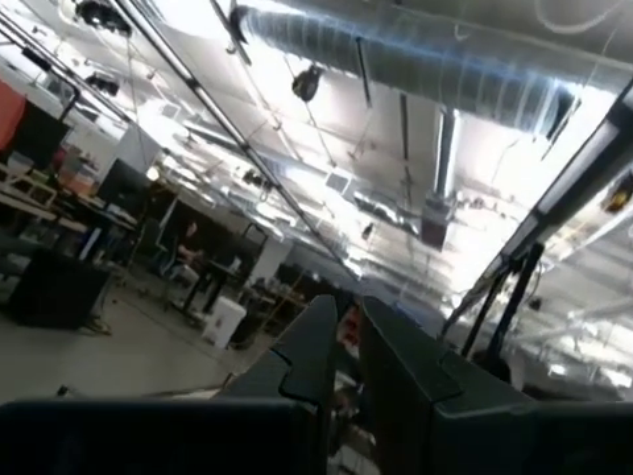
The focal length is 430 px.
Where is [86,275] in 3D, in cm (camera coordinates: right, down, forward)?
(-198.6, 32.4, 364.4)

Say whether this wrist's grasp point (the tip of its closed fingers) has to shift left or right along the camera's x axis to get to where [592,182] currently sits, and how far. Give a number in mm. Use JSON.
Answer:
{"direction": "right", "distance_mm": 1303}

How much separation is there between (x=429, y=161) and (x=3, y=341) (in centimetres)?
355.6

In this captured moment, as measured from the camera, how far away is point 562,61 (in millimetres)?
1997

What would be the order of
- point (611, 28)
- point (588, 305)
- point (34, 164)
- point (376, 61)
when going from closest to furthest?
point (611, 28) < point (376, 61) < point (34, 164) < point (588, 305)

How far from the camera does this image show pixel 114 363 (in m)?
3.394

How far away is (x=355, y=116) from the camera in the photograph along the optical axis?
3.715 meters

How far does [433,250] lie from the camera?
17.365 ft

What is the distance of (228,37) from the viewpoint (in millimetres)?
2884

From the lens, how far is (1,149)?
3.310 metres

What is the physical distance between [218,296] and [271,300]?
678mm

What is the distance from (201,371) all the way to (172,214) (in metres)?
2.156

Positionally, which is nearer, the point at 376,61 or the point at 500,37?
the point at 500,37

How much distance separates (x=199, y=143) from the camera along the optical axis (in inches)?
213.97

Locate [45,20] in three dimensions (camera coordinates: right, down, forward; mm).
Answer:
(-2717, -2174, 4227)

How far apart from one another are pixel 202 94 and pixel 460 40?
2998mm

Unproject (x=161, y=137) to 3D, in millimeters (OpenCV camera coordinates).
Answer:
(-1931, -1240, 5297)

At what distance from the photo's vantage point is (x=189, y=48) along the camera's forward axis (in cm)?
384.0

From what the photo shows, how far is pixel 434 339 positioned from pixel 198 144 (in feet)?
18.710

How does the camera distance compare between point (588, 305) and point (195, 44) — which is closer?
point (195, 44)

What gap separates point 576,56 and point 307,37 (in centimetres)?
139.4

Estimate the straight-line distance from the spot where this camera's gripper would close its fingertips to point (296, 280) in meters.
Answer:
5.351

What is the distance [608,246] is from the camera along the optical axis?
3831 millimetres

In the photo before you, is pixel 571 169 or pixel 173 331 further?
pixel 173 331

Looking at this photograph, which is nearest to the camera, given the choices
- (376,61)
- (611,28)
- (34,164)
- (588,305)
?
(611,28)

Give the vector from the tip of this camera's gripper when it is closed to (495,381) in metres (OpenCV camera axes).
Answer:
(0.018, 0.002, -0.045)

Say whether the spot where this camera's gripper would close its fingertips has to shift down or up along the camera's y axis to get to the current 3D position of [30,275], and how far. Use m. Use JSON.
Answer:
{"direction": "down", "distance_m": 0.291}
